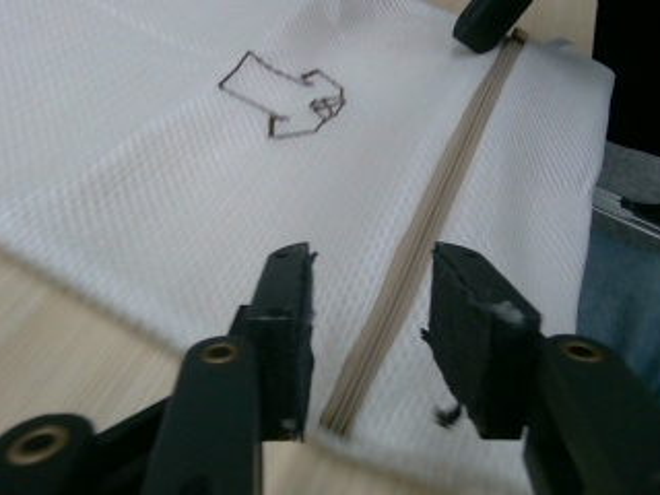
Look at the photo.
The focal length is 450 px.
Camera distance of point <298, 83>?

9.7 in or so.

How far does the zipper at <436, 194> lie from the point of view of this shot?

Close to 8.9 in.

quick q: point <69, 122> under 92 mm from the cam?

no

